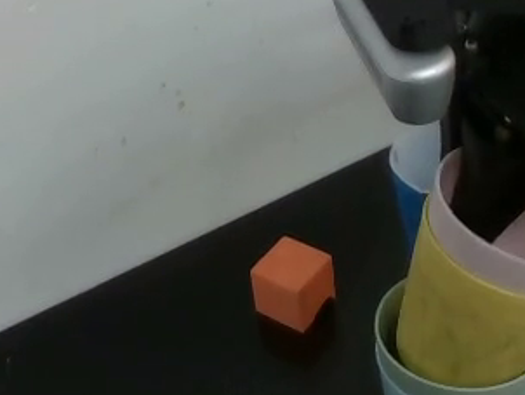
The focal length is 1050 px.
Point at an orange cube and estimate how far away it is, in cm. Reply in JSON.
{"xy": [292, 282], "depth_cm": 64.5}
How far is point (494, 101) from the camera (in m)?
0.359
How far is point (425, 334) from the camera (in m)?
0.463
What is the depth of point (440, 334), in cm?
45.2
